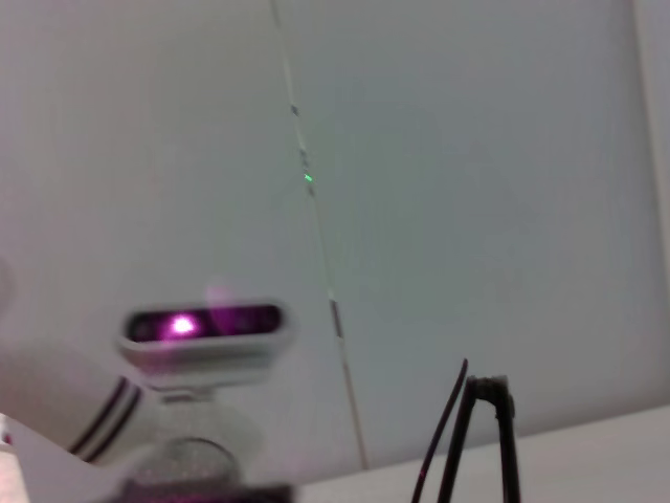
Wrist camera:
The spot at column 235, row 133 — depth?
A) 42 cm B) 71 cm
B

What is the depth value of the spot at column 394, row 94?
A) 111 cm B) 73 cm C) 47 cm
B

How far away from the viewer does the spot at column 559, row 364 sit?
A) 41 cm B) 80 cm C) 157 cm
B

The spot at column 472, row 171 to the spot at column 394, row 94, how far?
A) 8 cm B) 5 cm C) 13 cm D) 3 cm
C

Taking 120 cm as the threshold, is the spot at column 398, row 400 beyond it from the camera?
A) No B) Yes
A

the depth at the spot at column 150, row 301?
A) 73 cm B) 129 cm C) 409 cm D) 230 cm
A

